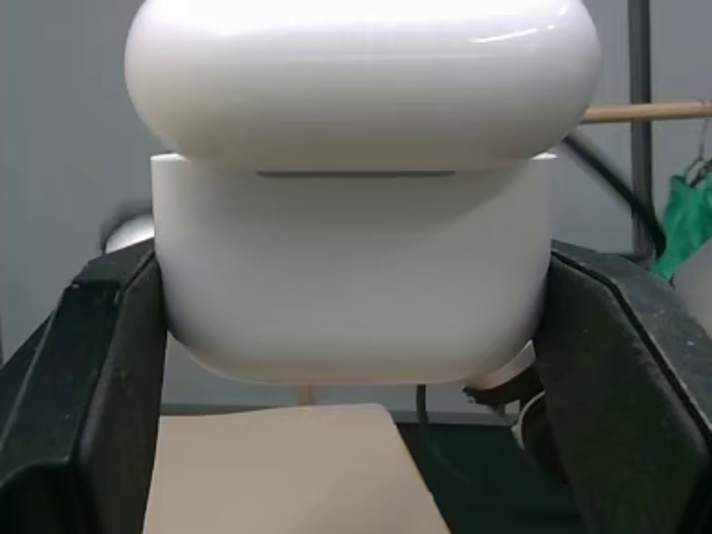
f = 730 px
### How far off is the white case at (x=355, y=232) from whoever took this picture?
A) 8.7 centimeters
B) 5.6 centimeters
A

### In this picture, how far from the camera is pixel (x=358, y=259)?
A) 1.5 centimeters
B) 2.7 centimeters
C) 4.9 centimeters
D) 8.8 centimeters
D

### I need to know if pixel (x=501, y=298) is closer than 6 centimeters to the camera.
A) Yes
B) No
B

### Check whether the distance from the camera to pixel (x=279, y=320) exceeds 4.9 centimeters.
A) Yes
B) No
A

